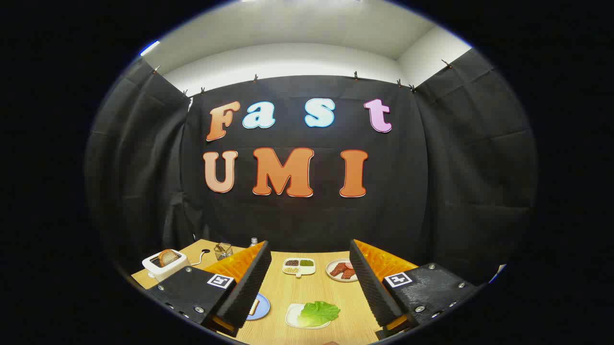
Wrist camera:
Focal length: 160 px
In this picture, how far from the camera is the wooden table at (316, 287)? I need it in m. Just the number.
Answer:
0.484
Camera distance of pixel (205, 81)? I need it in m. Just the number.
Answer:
1.085
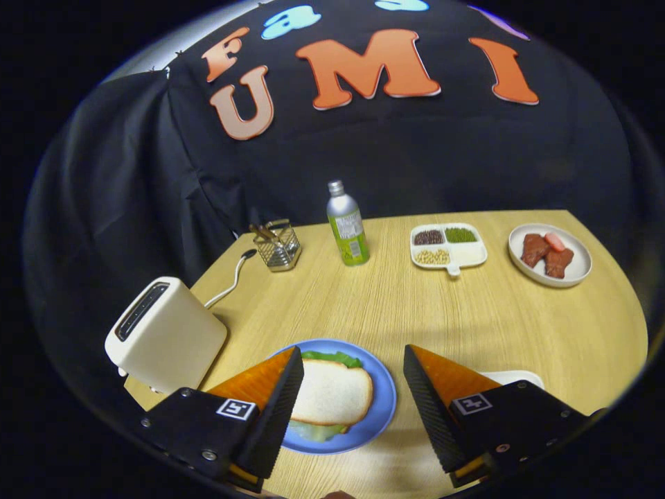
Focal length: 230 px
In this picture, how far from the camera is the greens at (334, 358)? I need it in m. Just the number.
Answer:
0.275
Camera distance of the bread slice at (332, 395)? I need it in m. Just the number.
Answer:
0.216
